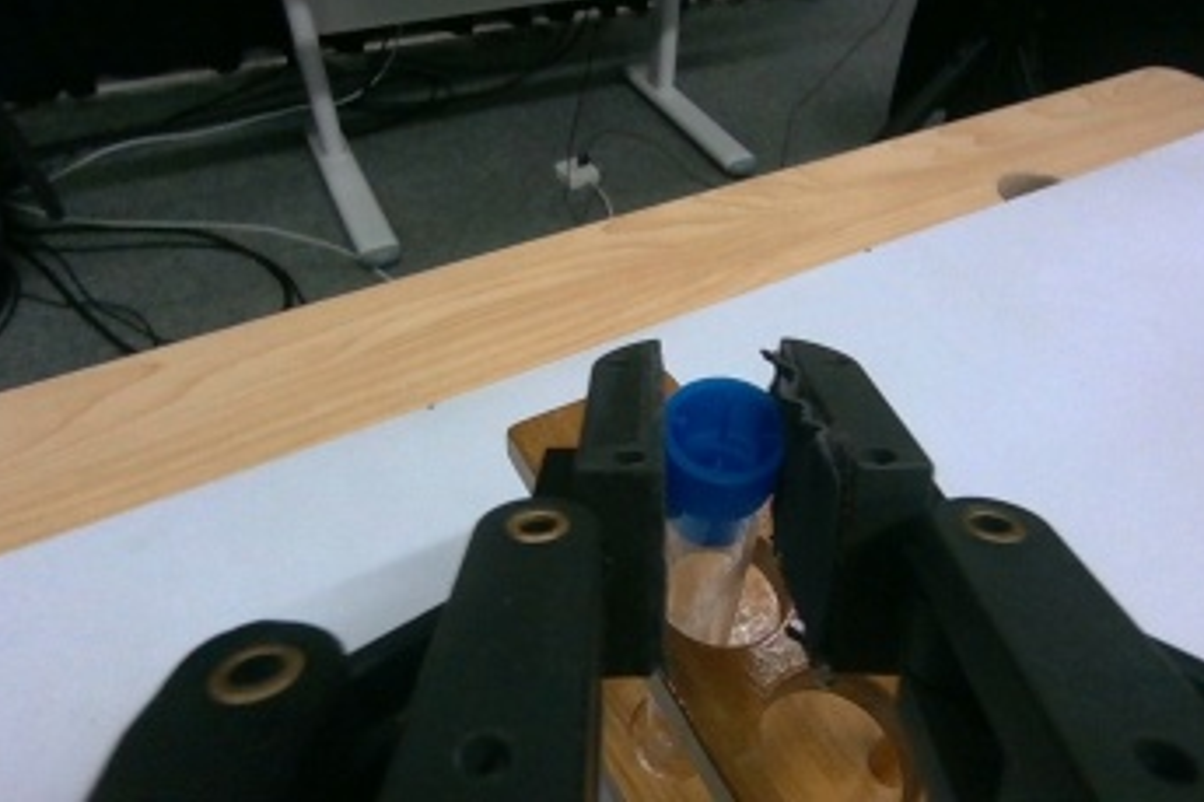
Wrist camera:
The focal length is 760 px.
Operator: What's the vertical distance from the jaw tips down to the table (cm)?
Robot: 10.9 centimetres.
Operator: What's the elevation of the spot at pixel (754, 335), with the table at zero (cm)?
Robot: 0.0 centimetres.
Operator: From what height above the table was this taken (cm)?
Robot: 19.3 centimetres.
